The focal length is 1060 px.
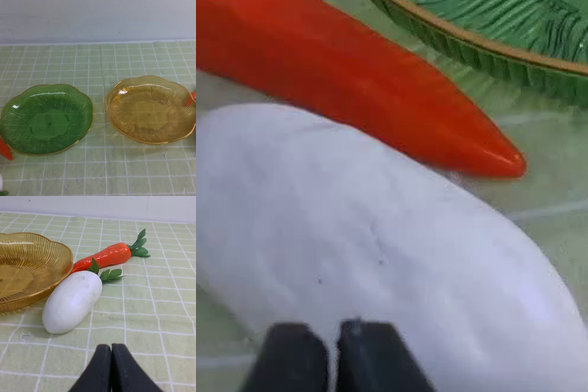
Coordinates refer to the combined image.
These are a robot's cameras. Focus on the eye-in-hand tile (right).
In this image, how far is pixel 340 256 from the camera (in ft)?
0.721

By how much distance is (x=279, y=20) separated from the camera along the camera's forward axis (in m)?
0.318

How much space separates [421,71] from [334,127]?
6.7 centimetres

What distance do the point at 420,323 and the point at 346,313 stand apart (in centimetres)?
1.5

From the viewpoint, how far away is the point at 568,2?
36.7 cm

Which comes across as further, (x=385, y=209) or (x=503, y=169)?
(x=503, y=169)

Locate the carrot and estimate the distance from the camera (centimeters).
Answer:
(315, 49), 31.3 centimeters

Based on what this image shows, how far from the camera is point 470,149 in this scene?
29.7cm

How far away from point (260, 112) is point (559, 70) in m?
0.081

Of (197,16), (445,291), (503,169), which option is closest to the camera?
(445,291)

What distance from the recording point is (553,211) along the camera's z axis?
0.298 meters

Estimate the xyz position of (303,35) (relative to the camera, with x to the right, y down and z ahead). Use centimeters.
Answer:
(-2.6, -4.8, 31.5)

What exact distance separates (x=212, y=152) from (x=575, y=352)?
94 mm

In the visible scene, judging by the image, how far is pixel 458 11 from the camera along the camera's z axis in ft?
1.185

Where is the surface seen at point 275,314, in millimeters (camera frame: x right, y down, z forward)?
(-25, 25, 226)

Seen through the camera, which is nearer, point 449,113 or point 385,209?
point 385,209

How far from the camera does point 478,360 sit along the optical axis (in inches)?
8.28

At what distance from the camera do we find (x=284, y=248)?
0.742ft
